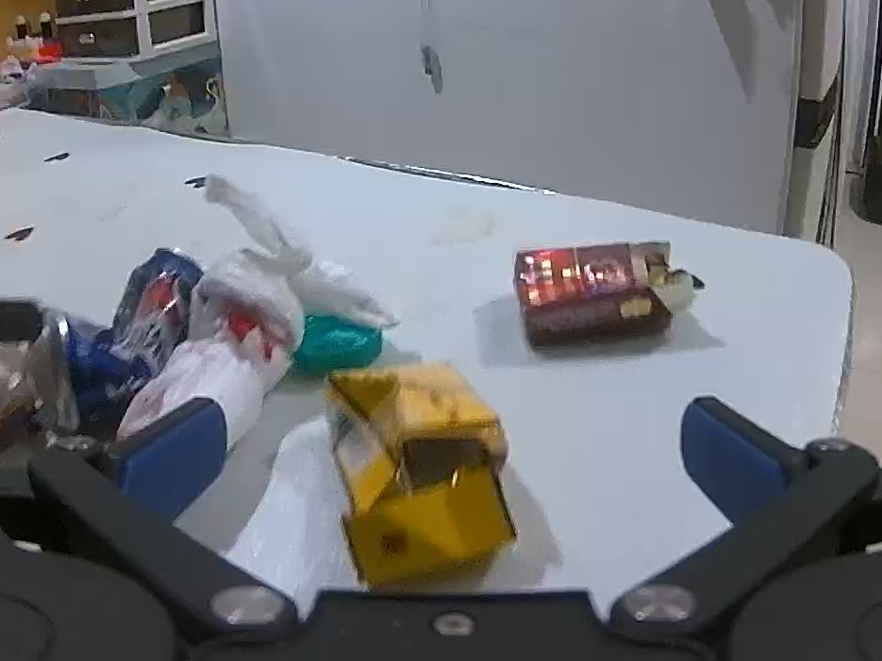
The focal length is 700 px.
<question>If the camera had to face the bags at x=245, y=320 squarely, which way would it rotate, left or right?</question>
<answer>left</answer>
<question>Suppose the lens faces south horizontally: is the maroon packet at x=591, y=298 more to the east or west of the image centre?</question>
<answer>west</answer>
